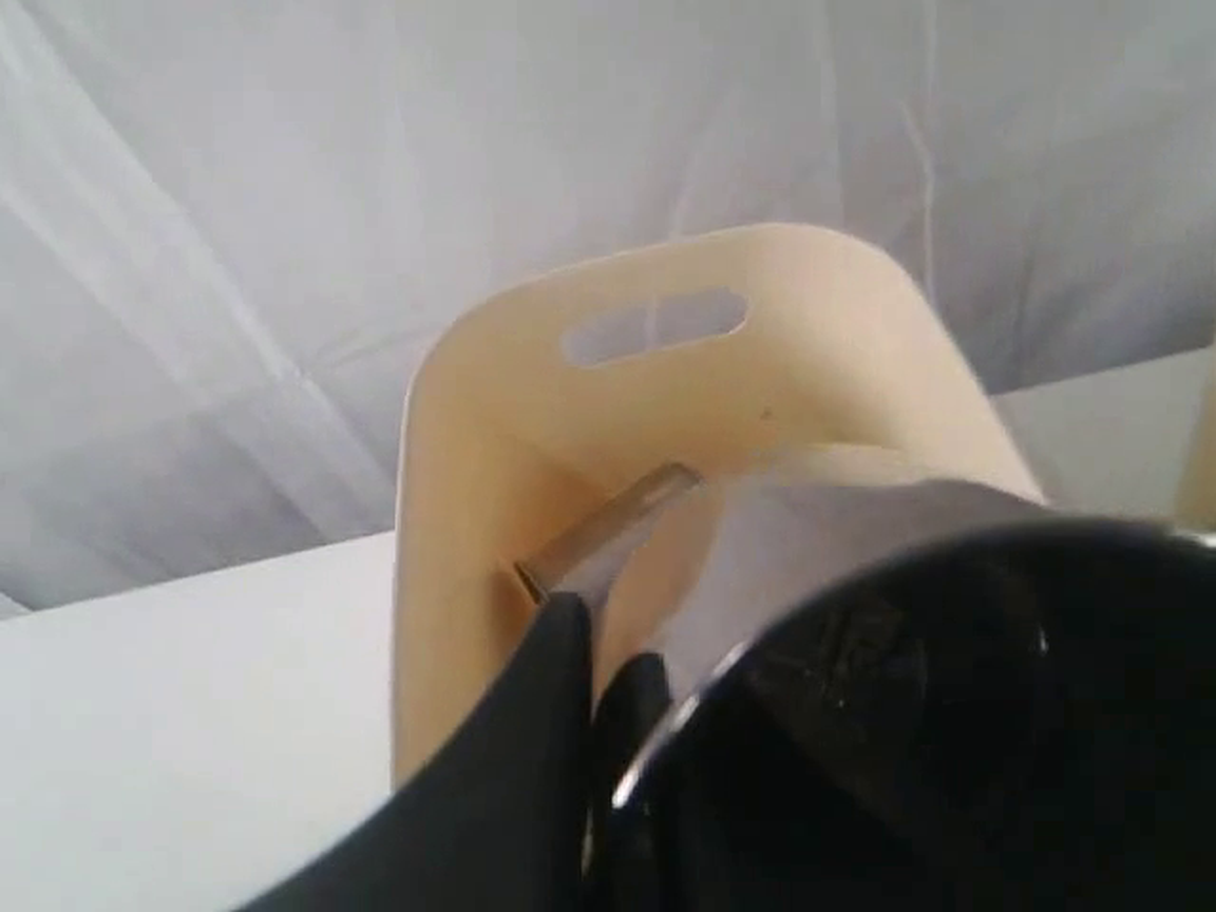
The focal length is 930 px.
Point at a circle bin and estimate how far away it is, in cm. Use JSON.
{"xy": [521, 437], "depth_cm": 38.5}
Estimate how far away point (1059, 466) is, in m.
0.42
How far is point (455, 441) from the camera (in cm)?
33.0
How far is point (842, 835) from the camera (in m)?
0.07
